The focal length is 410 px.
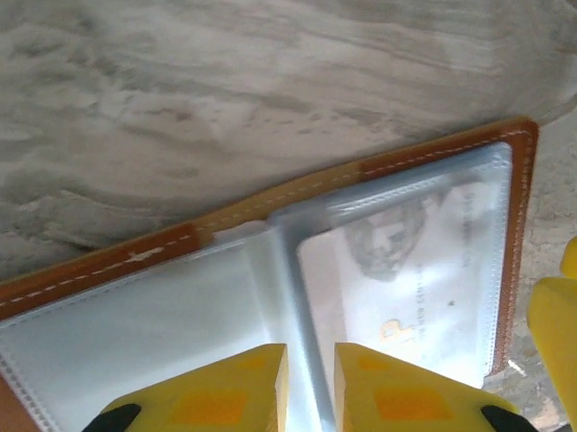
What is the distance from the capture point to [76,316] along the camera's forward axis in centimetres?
8.8

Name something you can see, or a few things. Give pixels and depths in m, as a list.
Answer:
- pale card (415, 274): 0.115 m

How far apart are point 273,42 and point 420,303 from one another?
0.083 metres

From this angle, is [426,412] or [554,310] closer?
[426,412]

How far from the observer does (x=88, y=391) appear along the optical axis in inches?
3.76

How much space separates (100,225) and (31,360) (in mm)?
32

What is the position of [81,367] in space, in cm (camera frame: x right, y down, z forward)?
(-4.6, 3.4, 9.3)

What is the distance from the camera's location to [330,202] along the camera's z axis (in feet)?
0.320

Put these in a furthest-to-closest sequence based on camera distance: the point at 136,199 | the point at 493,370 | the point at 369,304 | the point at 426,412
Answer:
the point at 493,370 → the point at 369,304 → the point at 136,199 → the point at 426,412

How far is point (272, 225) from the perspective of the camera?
95 millimetres

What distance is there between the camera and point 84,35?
7.4 centimetres

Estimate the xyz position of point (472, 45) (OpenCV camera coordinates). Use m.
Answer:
(0.048, -0.045, 0.104)

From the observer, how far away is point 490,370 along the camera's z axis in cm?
16.7

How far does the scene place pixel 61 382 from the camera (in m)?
0.092

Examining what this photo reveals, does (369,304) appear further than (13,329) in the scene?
Yes

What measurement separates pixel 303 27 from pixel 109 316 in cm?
7.5

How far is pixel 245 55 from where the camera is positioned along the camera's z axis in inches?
3.34
